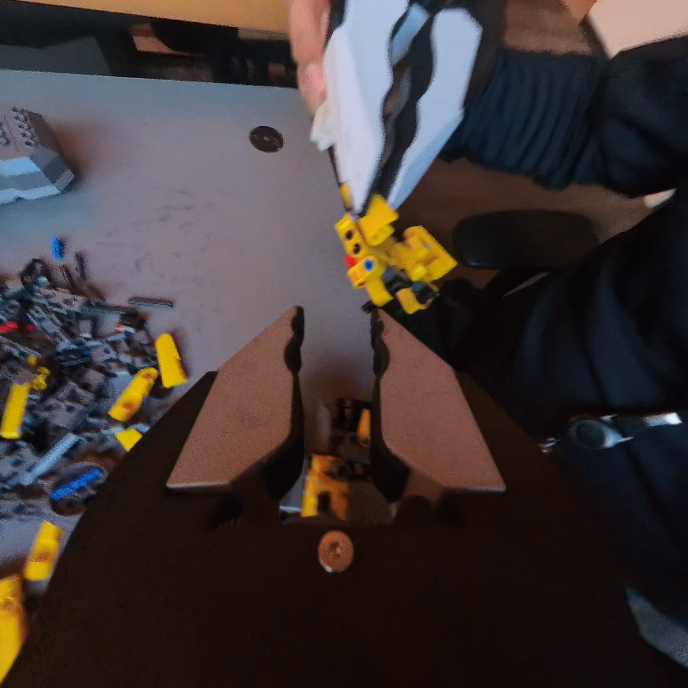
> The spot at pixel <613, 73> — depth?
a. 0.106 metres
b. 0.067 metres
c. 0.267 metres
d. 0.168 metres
c. 0.267 metres
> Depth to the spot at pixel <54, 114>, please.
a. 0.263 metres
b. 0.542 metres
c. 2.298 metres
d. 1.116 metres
a. 0.263 metres
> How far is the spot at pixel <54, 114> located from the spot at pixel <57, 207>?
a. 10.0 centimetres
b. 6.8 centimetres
a. 10.0 centimetres
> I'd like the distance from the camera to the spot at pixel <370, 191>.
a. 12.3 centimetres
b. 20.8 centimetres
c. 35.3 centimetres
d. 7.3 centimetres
a. 12.3 centimetres
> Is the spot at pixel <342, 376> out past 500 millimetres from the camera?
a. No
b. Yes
a. No
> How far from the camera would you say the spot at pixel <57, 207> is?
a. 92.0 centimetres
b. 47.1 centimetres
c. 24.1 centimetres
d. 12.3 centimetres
c. 24.1 centimetres
